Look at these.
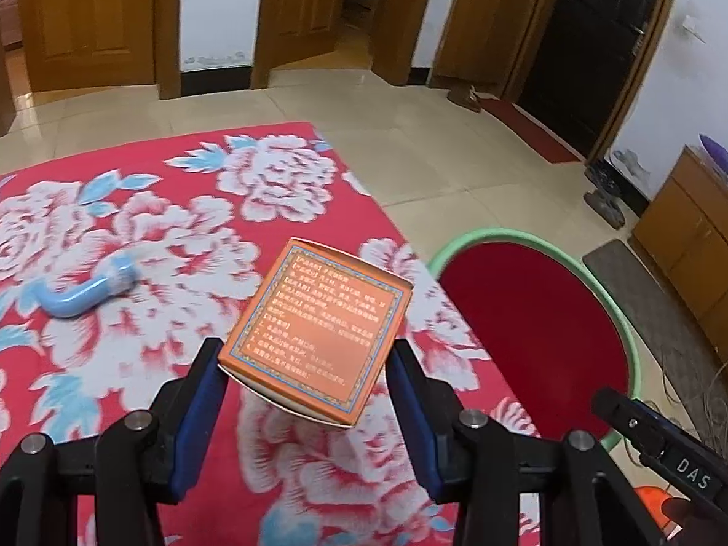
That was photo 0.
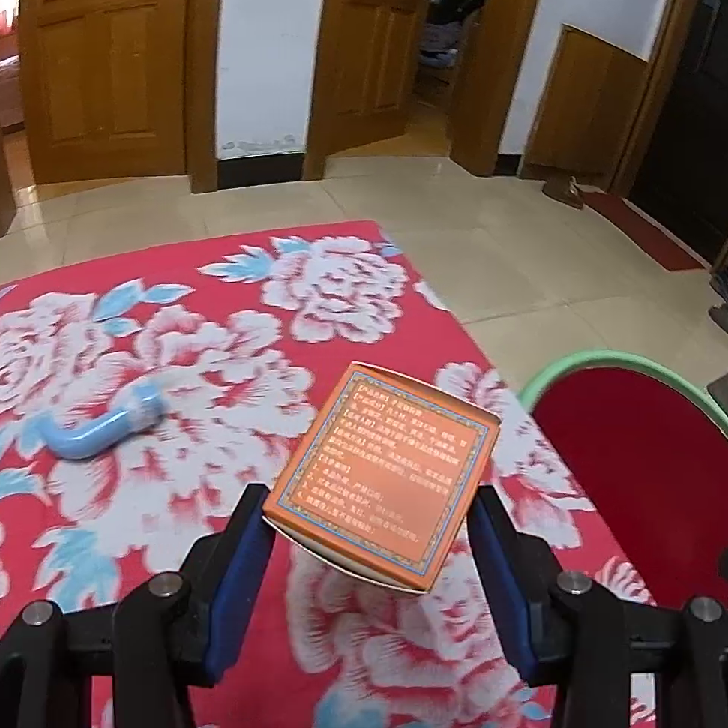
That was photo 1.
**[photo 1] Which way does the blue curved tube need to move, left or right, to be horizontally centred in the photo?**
right

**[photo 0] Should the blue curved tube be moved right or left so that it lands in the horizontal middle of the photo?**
right

